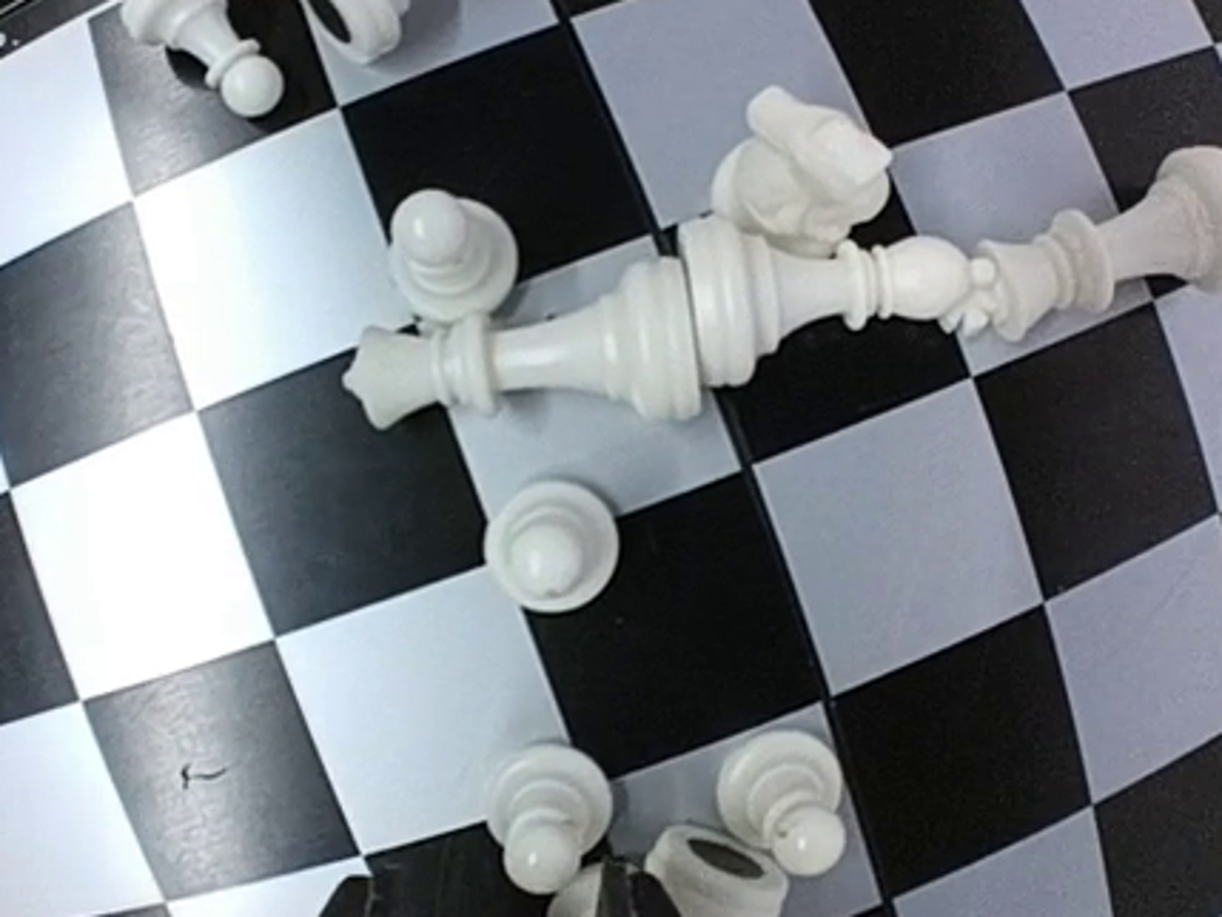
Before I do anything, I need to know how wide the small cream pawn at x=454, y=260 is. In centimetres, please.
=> It measures about 1.5 centimetres.
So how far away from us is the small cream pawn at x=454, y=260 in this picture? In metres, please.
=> 0.112 metres from the camera.
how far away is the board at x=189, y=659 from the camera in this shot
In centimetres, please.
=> I'd estimate 12.4 centimetres.
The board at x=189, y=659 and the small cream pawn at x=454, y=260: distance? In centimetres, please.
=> 6.3 centimetres
